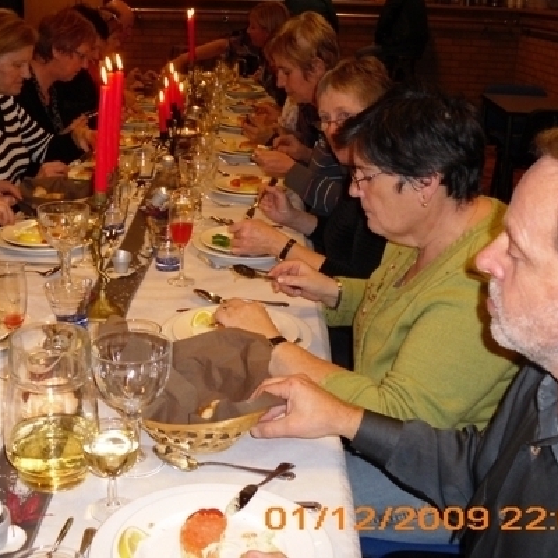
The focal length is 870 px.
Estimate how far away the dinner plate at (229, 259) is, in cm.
200.3
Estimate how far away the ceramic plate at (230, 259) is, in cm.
200.3
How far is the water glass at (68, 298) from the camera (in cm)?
160.5
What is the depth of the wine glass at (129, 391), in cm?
111.4
